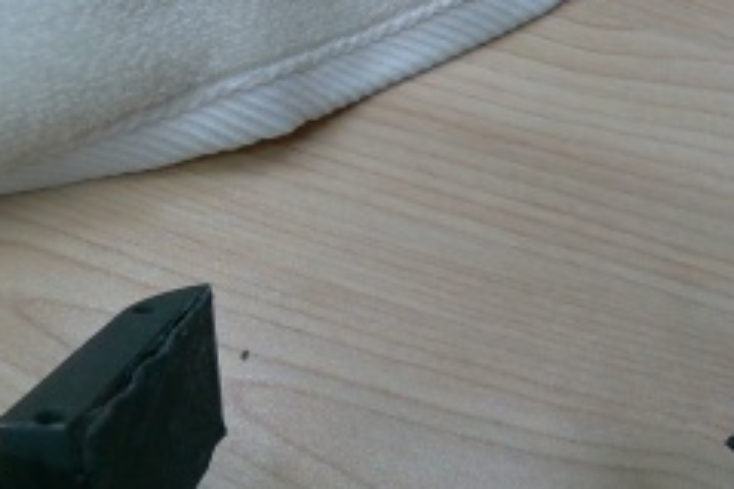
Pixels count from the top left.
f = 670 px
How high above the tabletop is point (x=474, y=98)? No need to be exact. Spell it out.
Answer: zero inches
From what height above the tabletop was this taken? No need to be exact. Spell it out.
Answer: five inches
